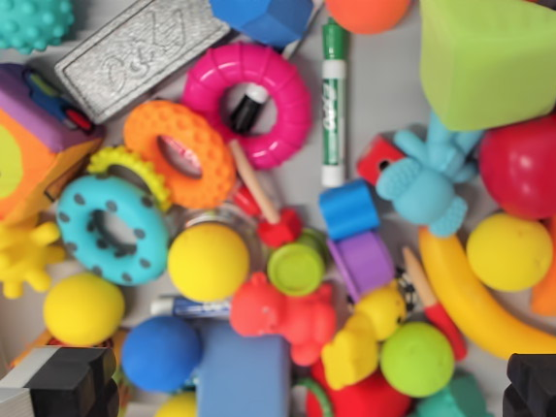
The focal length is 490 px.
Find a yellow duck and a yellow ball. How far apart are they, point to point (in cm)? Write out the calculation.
Yellow duck: pixel (361, 335), depth ≈ 38.6 cm
Yellow ball: pixel (209, 262), depth ≈ 36.5 cm
Difference across the image ≈ 12.9 cm
Depth difference = 38.6 - 36.5 = 2.1 cm
Straight-line distance = √(difference across the image² + depth difference²) = √(12.9² + 2.1²) = 13.1 cm
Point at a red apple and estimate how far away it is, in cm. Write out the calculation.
Location: (539, 164)
Edges: (527, 122), (555, 213)
Apparent size = √((555 - 527)² + (213 - 122)²) = 95 px
Real size ≈ 6.9 cm
Depth = focal length × real size / apparent size = 490 × 6.9 / 95 = 35.6 cm
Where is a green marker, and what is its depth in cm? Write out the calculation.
Location: (334, 102)
Edges: (334, 186), (335, 22)
Apparent size = √((335 - 334)² + (186 - 22)²) = 164 px
Real size ≈ 11.9 cm
Depth = focal length × real size / apparent size = 490 × 11.9 / 164 = 35.6 cm
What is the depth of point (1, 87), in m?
0.318
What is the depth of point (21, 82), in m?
0.340
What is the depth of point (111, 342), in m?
0.429
